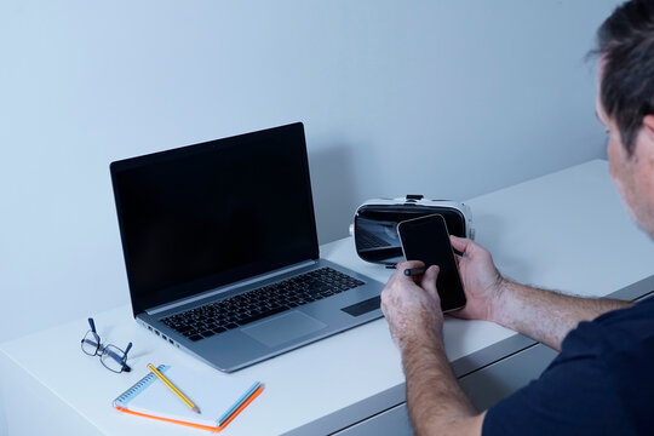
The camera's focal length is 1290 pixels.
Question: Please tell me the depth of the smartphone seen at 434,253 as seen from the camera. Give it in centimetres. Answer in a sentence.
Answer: The range from the camera to the smartphone seen at 434,253 is 189 centimetres.

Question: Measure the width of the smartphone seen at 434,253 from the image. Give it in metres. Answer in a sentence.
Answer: Edge to edge, the smartphone seen at 434,253 spans 0.07 metres.

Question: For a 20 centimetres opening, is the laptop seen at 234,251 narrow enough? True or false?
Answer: False.

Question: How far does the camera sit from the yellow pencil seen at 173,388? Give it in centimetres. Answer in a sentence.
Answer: The yellow pencil seen at 173,388 sits 169 centimetres from the camera.

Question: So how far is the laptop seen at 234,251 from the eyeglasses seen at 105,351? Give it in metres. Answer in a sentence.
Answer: The 3D distance between the laptop seen at 234,251 and the eyeglasses seen at 105,351 comes to 0.27 metres.

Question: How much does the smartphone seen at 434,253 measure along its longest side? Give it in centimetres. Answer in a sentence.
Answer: The actual length of the smartphone seen at 434,253 is close to 15 centimetres.

